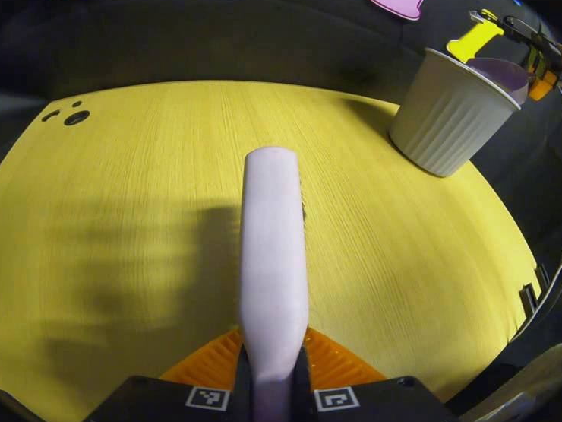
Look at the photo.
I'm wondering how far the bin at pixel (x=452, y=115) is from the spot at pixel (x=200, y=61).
Approx. 43.8 cm
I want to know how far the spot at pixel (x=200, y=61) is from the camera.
Approx. 35.2 cm
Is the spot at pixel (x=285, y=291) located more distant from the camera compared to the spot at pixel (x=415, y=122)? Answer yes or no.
No
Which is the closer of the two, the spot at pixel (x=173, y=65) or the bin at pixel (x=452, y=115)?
The bin at pixel (x=452, y=115)
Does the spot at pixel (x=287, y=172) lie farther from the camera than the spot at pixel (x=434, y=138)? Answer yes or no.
No
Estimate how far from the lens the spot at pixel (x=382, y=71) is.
Approx. 43.3 cm
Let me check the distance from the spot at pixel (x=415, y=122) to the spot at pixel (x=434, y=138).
Approx. 4.5 cm
